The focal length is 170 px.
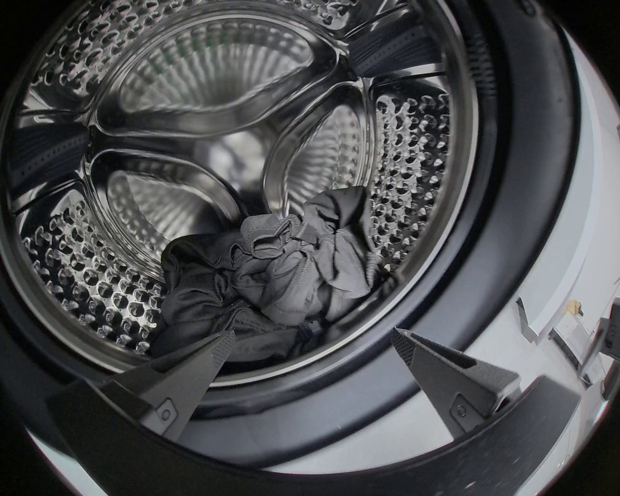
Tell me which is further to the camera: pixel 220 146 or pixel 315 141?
pixel 315 141

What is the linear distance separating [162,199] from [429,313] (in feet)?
1.125

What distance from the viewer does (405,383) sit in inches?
4.02

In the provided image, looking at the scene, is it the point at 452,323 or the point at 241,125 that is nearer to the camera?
the point at 452,323

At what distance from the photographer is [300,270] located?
15.4cm

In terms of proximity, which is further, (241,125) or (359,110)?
(359,110)

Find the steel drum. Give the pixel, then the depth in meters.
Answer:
(213, 129), 0.167 meters

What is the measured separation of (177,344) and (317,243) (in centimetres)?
15.5

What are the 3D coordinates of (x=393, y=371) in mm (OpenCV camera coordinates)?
(72, 105, 112)

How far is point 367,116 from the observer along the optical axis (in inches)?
10.23

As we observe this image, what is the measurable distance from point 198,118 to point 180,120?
0.025 metres

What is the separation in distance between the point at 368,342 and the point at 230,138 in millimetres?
276

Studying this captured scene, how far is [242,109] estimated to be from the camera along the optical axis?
16.5cm

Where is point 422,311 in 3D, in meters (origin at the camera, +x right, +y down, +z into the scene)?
(0.099, 0.056, 0.123)

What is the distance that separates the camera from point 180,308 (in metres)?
0.123

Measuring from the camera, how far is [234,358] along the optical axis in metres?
0.118

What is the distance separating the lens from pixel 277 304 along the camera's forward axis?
0.452 feet

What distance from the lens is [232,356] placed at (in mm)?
119
